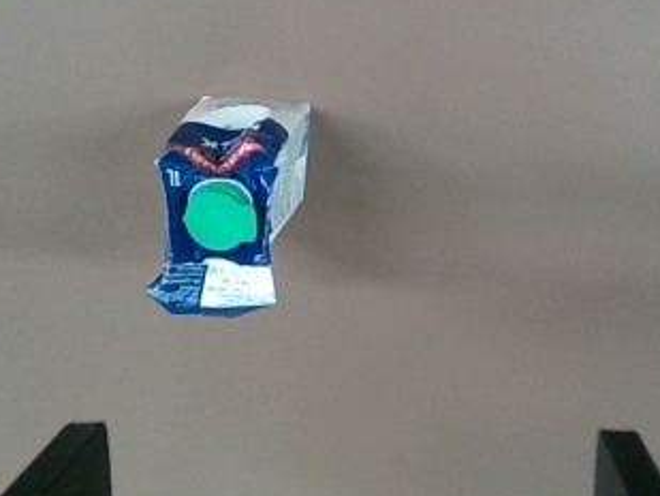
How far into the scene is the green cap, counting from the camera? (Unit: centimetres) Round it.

around 40 cm

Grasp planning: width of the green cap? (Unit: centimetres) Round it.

around 4 cm

